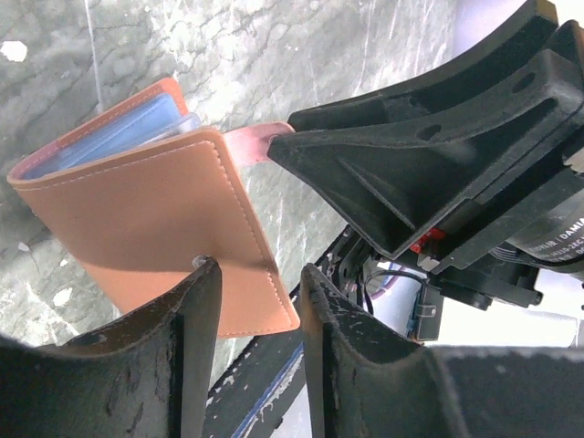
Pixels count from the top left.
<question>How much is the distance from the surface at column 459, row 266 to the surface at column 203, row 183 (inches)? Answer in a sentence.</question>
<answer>distance from the surface at column 459, row 266 to the surface at column 203, row 183 is roughly 4.7 in</answer>
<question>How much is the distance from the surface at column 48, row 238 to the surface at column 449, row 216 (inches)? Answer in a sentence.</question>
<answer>distance from the surface at column 48, row 238 to the surface at column 449, row 216 is roughly 6.4 in</answer>
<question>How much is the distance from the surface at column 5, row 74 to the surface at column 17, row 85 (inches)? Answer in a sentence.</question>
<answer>distance from the surface at column 5, row 74 to the surface at column 17, row 85 is roughly 0.2 in</answer>
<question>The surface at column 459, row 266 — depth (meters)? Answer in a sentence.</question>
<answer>The surface at column 459, row 266 appears at a camera distance of 0.176 m.</answer>
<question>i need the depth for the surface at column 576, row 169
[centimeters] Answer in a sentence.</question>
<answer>The distance from the camera to the surface at column 576, row 169 is 12.3 cm.</answer>
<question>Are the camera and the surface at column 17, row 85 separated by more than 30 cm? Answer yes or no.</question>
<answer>No</answer>
